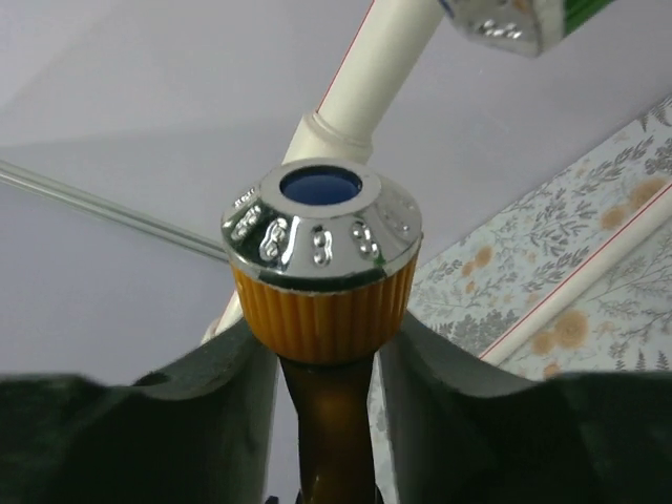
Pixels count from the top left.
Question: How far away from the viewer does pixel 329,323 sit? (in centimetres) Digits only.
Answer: 8.4

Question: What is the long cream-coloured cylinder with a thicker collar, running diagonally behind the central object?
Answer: It is a pipe with a joint on it.

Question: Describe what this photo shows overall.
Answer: A shiny metal-capped object with an orange ribbed band and a dark brown stem stands in the middle, with blurry dark gripper fingers on either side of it. Behind it are pale pipes, a plain greyish surface and an area with a leafy floral pattern. Part of another object with metal and green on it shows at the top right.

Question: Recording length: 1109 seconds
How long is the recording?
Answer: 1109 seconds

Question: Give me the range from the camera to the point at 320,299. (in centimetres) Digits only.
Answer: 8.0

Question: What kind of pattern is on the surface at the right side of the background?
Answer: It has a floral pattern with grey leafy sprigs and tan round blooms on a pale background.

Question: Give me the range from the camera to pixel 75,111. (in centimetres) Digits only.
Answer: 65.4

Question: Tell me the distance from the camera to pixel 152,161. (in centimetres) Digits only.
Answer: 72.1

